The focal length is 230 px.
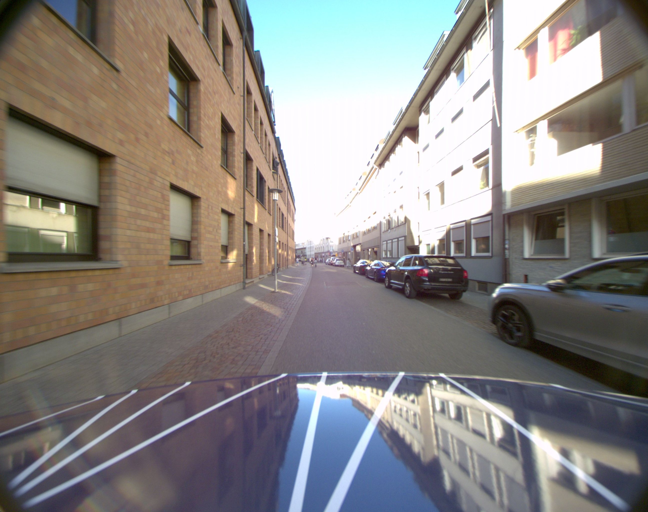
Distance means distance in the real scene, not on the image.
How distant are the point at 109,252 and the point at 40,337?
1638mm

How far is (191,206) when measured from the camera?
23.9 feet

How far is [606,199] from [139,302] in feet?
35.4

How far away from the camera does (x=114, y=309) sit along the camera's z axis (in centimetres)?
433

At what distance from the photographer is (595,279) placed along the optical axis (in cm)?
296

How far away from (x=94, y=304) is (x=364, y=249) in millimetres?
32453

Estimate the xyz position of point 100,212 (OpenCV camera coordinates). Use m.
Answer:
(-4.22, -0.87, 4.28)

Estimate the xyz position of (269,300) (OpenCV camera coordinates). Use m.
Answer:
(-2.18, 1.67, 8.95)

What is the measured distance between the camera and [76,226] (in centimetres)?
422

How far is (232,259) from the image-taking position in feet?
33.7

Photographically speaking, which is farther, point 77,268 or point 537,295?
point 77,268

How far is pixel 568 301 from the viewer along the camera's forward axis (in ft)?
9.96

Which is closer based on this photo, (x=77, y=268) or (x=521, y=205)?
(x=77, y=268)

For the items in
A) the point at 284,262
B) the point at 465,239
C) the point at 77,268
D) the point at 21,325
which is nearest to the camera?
the point at 21,325

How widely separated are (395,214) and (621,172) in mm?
15669

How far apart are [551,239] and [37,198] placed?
12.9 metres

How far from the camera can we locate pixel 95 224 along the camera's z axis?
426 centimetres

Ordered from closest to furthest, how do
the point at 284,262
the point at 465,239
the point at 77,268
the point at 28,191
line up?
the point at 28,191
the point at 77,268
the point at 465,239
the point at 284,262

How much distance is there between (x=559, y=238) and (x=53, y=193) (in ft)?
43.0

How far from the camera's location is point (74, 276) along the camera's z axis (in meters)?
3.67

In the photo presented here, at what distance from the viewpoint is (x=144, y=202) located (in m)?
5.06

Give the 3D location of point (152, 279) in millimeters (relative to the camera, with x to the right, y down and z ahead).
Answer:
(-4004, 496, 5285)
